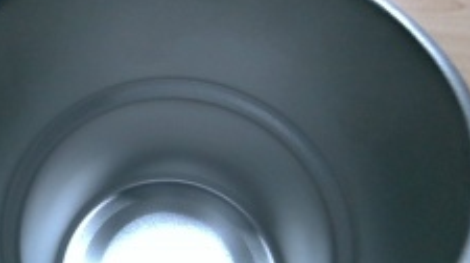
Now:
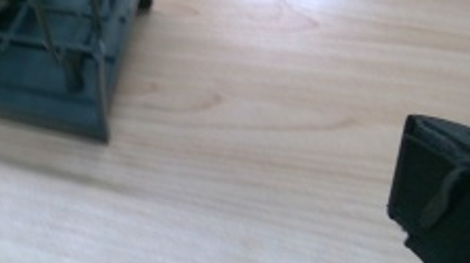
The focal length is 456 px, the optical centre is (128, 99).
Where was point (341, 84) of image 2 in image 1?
out of view
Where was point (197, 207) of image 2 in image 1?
hidden
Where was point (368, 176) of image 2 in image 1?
out of view
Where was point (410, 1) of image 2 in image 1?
out of view
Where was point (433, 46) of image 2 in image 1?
out of view
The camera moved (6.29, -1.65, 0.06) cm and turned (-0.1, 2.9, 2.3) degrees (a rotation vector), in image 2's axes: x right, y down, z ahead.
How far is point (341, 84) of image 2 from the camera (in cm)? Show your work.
In image 1: out of view, so can't triangulate
Estimated depth ~ 23.3 cm
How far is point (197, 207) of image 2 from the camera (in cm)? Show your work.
In image 1: hidden, so can't triangulate
Estimated depth ~ 20.0 cm
